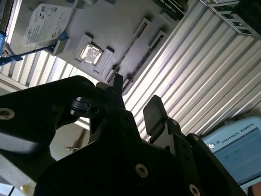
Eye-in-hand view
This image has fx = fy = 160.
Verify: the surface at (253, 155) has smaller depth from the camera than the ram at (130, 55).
Nope

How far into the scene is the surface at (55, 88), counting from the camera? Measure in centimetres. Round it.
9 centimetres.

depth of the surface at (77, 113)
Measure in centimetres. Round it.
Close to 10 centimetres.

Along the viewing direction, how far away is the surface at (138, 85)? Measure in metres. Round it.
That's 0.36 metres.

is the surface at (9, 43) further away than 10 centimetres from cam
Yep

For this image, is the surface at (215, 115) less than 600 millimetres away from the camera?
Yep

